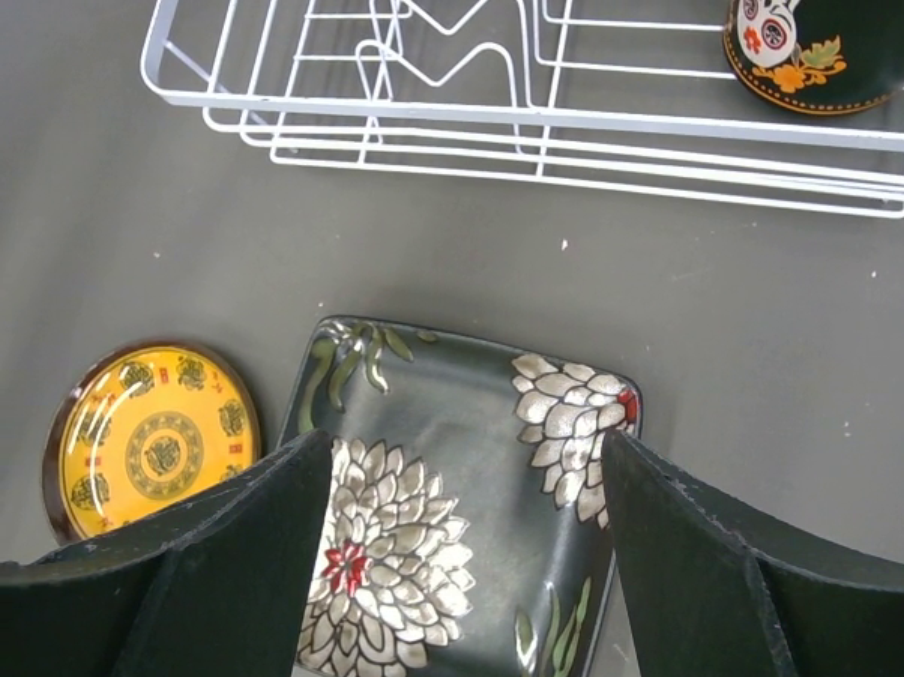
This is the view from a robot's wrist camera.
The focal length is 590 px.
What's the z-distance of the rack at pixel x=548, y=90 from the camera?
36.6 centimeters
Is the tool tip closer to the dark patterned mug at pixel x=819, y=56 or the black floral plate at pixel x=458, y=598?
the black floral plate
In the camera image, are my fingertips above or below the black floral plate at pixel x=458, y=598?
above
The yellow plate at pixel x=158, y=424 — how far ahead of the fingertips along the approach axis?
13.1 centimeters
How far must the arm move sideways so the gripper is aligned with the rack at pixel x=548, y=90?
4.7 centimeters right
